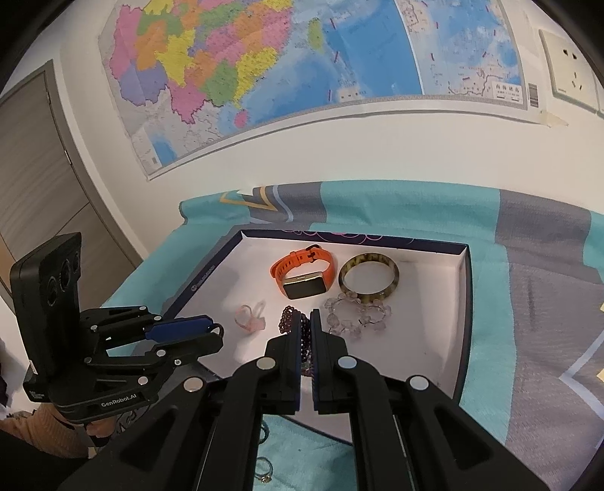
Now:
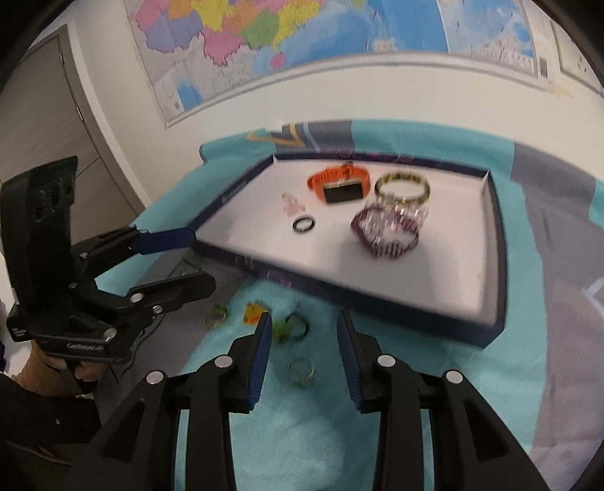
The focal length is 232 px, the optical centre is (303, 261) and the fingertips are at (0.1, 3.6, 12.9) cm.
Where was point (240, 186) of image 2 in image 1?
[209, 271]
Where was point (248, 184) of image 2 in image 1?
[217, 267]
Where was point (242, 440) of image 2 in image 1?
out of view
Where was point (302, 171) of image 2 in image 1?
[270, 250]
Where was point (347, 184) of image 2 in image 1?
[308, 278]
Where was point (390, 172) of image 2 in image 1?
[357, 255]
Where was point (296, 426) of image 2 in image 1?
out of view
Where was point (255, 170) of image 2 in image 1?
[222, 251]
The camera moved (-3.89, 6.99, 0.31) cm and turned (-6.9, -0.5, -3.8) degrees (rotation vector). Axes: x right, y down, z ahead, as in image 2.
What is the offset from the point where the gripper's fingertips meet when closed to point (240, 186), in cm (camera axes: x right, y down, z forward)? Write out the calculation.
Match in image 1: (209, 271)
Lens distortion: too large to triangulate
Estimated depth ≈ 29.1 cm
Right of the camera ≈ -8.5 cm
Down from the camera ≈ -10.1 cm
From the fingertips = (right, down, depth) - fingertips = (-8.5, -10.1, 29.1) - (0.1, 3.6, 12.9) = (-8.6, -13.7, 16.2) cm
Between the fingers? no
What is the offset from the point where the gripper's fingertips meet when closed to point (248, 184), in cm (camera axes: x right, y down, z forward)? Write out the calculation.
Match in image 1: (217, 267)
Lens distortion: too large to triangulate
Estimated depth ≈ 30.2 cm
Right of the camera ≈ -7.5 cm
Down from the camera ≈ -10.7 cm
From the fingertips = (right, down, depth) - fingertips = (-7.5, -10.7, 30.2) - (0.1, 3.6, 12.9) = (-7.6, -14.3, 17.3) cm
Between the fingers? no
